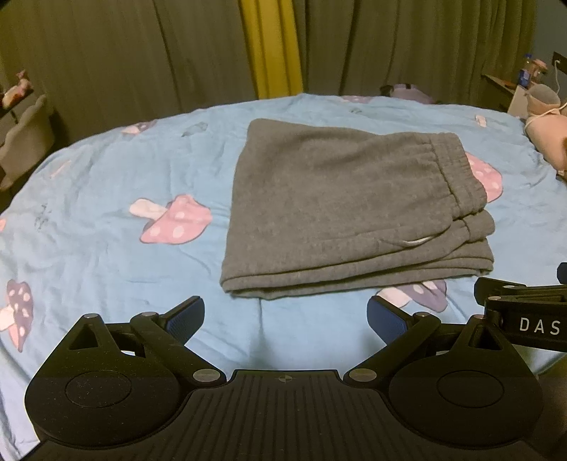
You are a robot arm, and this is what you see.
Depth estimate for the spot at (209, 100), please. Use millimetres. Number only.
1195
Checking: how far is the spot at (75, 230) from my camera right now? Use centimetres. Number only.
36.7
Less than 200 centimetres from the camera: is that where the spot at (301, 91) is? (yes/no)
yes
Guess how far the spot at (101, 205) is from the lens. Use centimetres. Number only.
40.3
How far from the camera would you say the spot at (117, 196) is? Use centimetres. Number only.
41.5
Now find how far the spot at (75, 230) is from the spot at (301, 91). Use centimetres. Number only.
113.7
